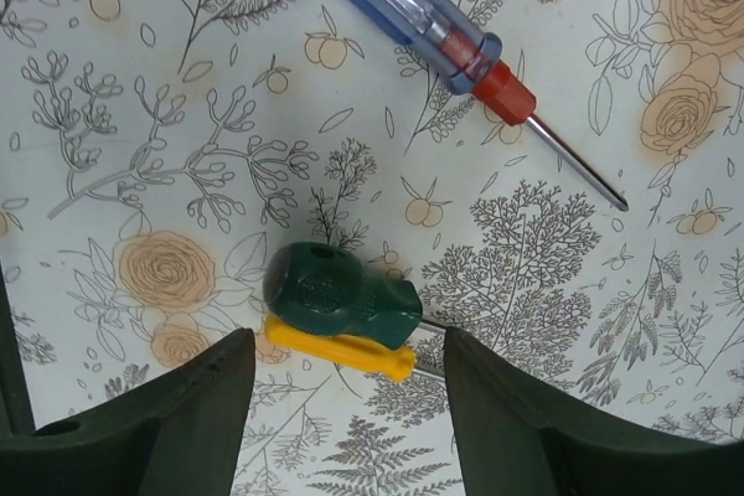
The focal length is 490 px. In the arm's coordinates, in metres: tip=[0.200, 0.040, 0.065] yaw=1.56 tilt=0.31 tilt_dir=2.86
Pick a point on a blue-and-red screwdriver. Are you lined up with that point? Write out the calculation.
Blue-and-red screwdriver: pixel (406, 0)
Spot straight below the gripper: (342, 284)
Gap right in the image ≈ 0.020 m
Gap up in the image ≈ 0.087 m
Image right, in the arm's axes = (cos(yaw), sin(yaw)) = (cos(1.56), sin(1.56)) = (0.011, 1.000)
Image up, in the arm's axes = (-sin(yaw), cos(yaw)) = (-1.000, 0.011)
Move = gap right × image right + gap up × image up = 0.020 × (0.011, 1.000) + 0.087 × (-1.000, 0.011) = (-0.087, 0.021) m
Target = tip + move = (0.200, 0.040) + (-0.087, 0.021) = (0.113, 0.061) m
Distance to move = √((-0.087)² + 0.021²) = 0.089 m
Lined up (within 0.02 m)? 0.089 ≥ 0.02, so no
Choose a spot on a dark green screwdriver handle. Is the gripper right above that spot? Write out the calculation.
Dark green screwdriver handle: pixel (320, 290)
Spot straight below the gripper: (342, 284)
Gap right in the image ≈ -0.007 m
Gap up in the image ≈ -0.001 m
Image right, in the arm's axes = (cos(yaw), sin(yaw)) = (cos(1.56), sin(1.56)) = (0.011, 1.000)
Image up, in the arm's axes = (-sin(yaw), cos(yaw)) = (-1.000, 0.011)
Move = gap right × image right + gap up × image up = -0.007 × (0.011, 1.000) + (-0.001) × (-1.000, 0.011) = (0.001, -0.007) m
Target = tip + move = (0.200, 0.040) + (0.001, -0.007) = (0.201, 0.033) m
Distance to move = √(0.001² + (-0.007)²) = 0.007 m
Lined up (within 0.02 m)? 0.007 < 0.02, so yes
